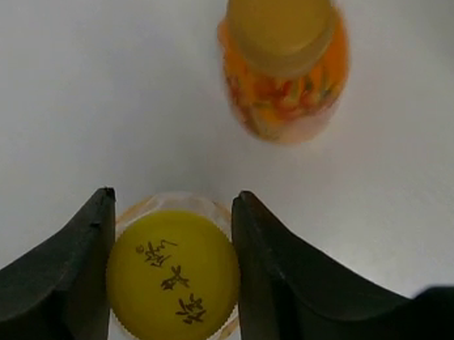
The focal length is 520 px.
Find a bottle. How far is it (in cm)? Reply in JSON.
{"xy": [284, 43], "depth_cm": 18.4}
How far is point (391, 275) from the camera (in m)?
0.268
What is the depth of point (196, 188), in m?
0.297
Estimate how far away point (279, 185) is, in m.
0.289
